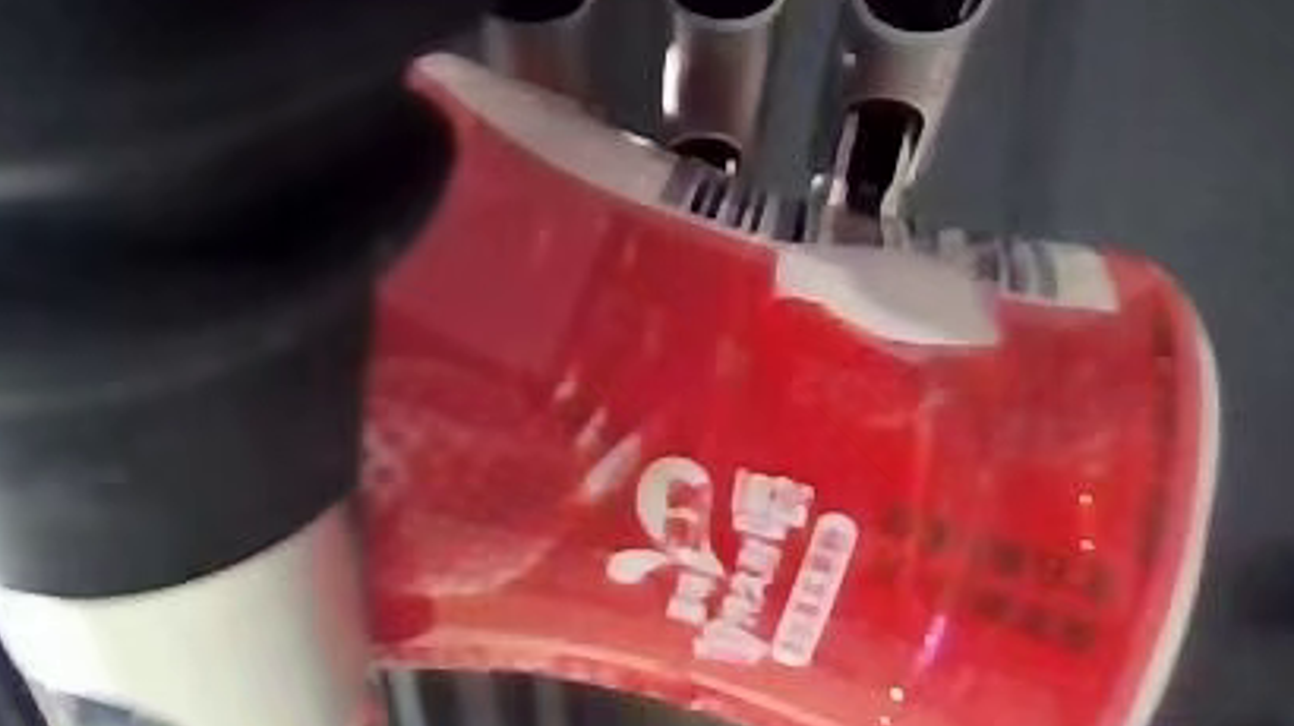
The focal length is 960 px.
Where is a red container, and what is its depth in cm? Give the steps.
Position in the image: (853, 503)
Opposite edges: (696, 710), (829, 249)
Span in pixels = √((829 - 696)² + (710 - 249)²) = 480 px
True span ≈ 4.9 cm
Distance from the camera = focal length × true span / span in pixels = 960 × 4.9 / 480 = 9.8 cm
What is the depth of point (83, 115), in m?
0.05
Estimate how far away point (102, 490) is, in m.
0.06
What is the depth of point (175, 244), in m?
0.05
